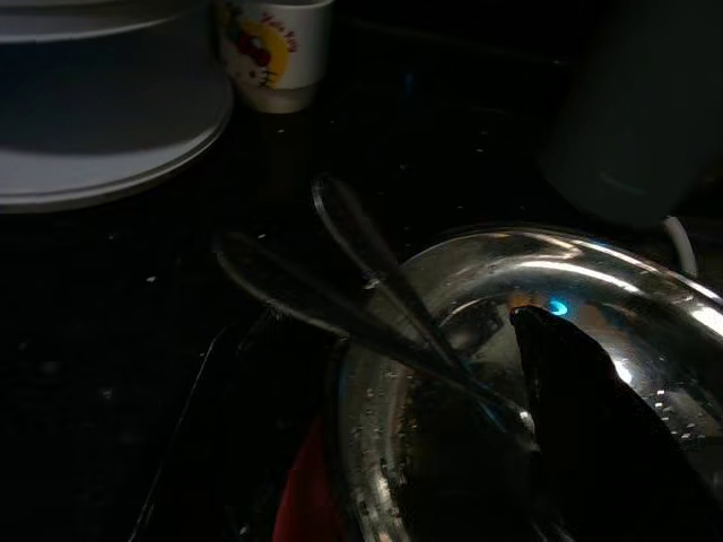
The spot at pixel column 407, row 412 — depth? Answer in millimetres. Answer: 169 mm
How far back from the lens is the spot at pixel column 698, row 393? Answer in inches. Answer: 8 in
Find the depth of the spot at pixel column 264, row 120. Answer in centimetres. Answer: 36 cm
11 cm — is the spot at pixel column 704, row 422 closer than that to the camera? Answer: Nope
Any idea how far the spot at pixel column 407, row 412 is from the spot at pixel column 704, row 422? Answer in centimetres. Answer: 13 cm
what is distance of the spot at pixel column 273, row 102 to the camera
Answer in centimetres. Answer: 35 cm
